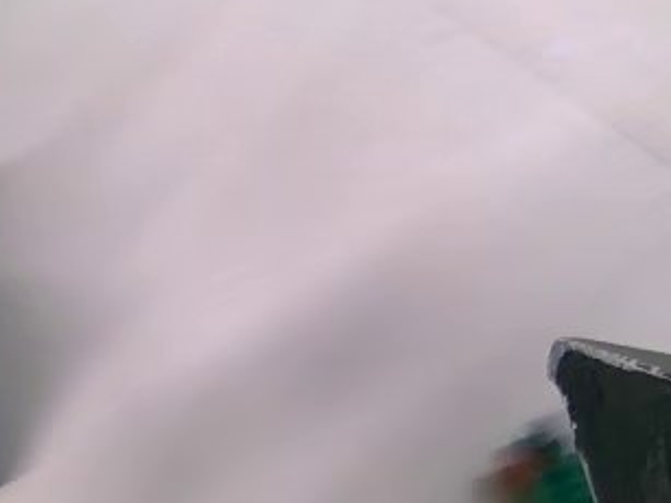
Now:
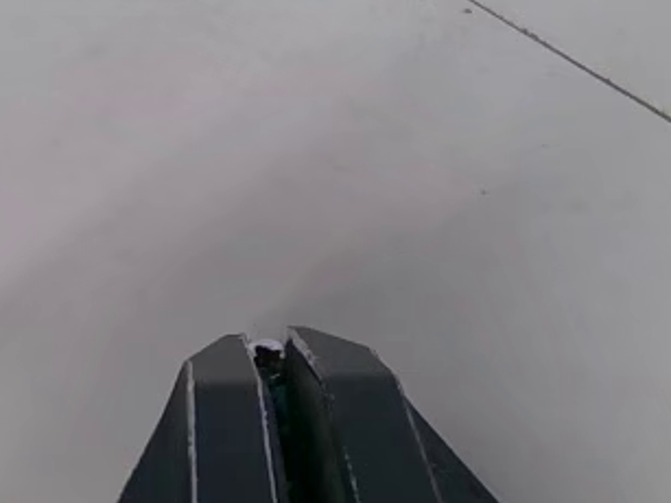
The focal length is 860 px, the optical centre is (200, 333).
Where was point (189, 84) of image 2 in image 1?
[492, 203]
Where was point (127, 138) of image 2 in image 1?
[446, 241]
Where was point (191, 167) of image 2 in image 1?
[494, 266]
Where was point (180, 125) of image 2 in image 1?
[485, 234]
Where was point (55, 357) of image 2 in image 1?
[400, 392]
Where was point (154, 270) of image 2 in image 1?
[468, 338]
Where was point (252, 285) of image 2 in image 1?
[540, 356]
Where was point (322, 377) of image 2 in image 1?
on the gripper
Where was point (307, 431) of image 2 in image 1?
on the gripper
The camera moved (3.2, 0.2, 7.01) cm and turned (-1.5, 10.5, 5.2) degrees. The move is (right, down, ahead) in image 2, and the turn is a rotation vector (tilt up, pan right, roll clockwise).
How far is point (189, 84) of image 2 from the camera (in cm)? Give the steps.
Match in image 1: (492, 203)
Lens distortion: small
Without the rotation = (492, 203) rotated by (1.5, -10.5, -5.2) degrees = (313, 168)
Parallax in x = 313 - 189 = 124 px
Pixels from centre = 313 - 200 = 113 px
Depth = (focal length * move right - pixels from centre * move ahead) / parallax = (860 * 3.2 - 113 * 7.01) / 124 = (2752 - 792.13) / 124 = 1959.87 / 124 = 15.8 cm
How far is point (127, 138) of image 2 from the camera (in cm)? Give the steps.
Match in image 1: (446, 241)
Lens distortion: small
Without the rotation = (446, 241) rotated by (1.5, -10.5, -5.2) degrees = (273, 207)
Parallax in x = 273 - 127 = 146 px
Pixels from centre = 273 - 200 = 73 px
Depth = (focal length * move right - pixels from centre * move ahead) / parallax = (860 * 3.2 - 73 * 7.01) / 146 = (2752 - 511.73) / 146 = 2240.27 / 146 = 15.3 cm
